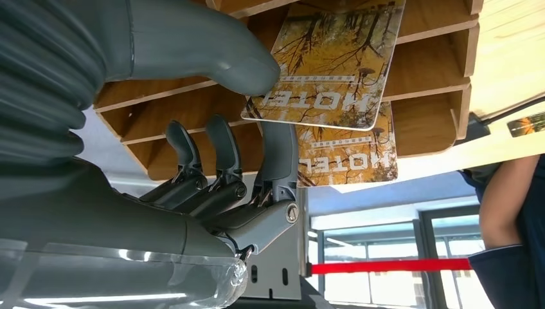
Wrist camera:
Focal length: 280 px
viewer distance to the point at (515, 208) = 27.0in
